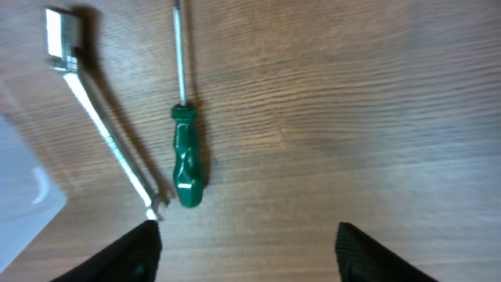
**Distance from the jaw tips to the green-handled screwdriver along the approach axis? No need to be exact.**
~7 cm

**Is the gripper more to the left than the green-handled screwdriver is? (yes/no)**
No

